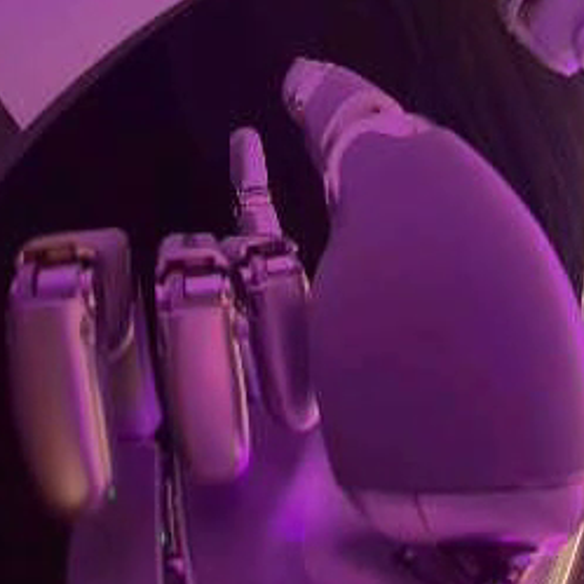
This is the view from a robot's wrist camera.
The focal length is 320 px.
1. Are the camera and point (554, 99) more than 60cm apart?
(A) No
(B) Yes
(B) Yes
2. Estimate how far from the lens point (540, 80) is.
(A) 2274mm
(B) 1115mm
(B) 1115mm
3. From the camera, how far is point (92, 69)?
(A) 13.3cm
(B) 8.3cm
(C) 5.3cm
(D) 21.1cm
(D) 21.1cm
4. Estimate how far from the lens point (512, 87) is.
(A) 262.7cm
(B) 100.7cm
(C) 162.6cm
(B) 100.7cm
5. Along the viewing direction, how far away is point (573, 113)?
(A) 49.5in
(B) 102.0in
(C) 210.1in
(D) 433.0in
(A) 49.5in
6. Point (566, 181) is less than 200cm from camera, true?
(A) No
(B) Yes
(B) Yes
